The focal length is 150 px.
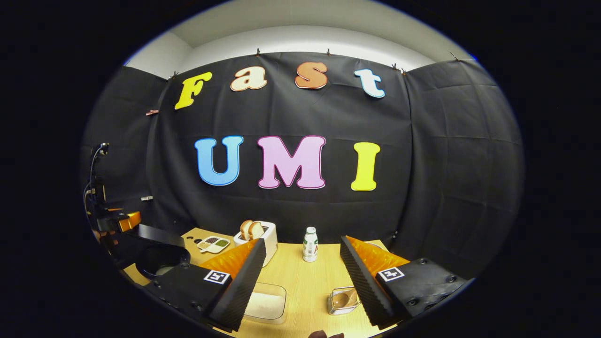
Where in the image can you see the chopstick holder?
(342, 301)

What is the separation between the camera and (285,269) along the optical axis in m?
0.501

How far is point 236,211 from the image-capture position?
808mm

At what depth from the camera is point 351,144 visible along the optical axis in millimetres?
793

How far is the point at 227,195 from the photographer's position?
2.622 feet

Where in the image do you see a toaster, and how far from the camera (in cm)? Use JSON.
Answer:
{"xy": [270, 240], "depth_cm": 57.7}

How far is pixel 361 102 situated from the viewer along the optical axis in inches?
30.60

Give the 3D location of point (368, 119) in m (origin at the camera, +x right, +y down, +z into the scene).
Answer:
(0.409, -0.354, 0.786)

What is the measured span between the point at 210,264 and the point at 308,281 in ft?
1.721

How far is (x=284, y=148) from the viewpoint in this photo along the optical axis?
0.789m

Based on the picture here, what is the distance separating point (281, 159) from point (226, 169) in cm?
32.8

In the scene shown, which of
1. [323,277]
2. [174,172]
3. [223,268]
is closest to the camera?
[223,268]

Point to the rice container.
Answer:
(266, 303)

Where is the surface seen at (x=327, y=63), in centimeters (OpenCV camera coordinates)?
(18.1, -83.6, 75.5)

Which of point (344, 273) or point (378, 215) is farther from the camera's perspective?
point (378, 215)

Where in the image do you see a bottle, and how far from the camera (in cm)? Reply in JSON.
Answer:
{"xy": [310, 244], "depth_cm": 53.5}

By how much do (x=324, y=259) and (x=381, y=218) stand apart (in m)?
0.503

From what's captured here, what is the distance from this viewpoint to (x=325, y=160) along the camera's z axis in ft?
2.613

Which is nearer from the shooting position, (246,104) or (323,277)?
(323,277)

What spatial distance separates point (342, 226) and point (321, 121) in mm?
692

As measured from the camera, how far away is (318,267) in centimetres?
50.8
